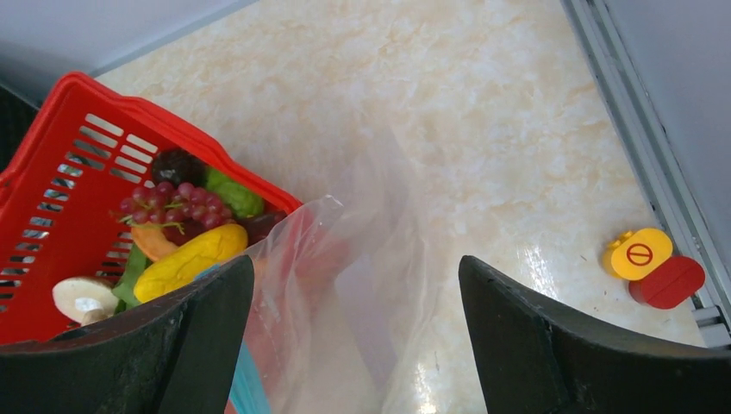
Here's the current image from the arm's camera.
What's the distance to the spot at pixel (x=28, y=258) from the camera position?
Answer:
419 millimetres
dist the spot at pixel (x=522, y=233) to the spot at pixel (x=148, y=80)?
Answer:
671 millimetres
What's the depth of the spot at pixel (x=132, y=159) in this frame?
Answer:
454 millimetres
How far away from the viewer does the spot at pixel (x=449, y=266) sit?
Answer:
474 millimetres
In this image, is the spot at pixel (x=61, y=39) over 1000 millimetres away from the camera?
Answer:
nope
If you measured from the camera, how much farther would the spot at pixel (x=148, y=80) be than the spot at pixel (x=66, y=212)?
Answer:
242 millimetres
